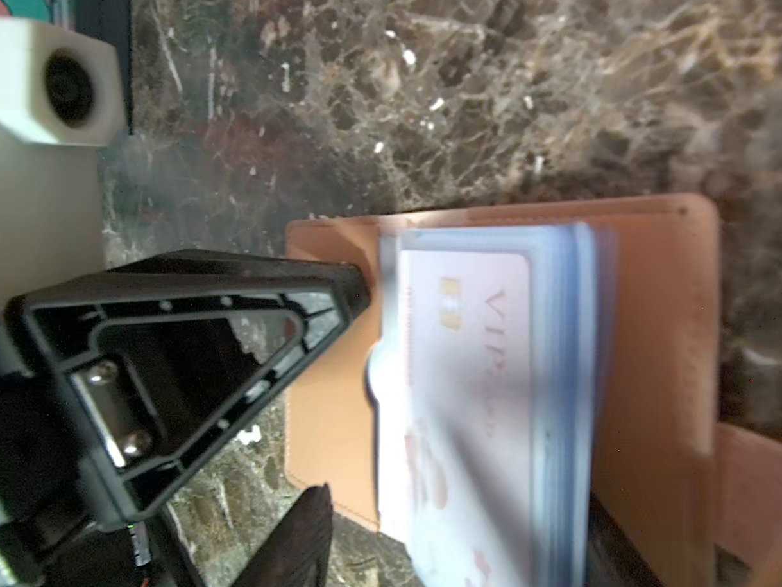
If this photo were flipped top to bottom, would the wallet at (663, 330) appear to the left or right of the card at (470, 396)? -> Right
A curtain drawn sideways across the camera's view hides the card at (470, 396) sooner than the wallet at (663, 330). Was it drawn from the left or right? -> Left
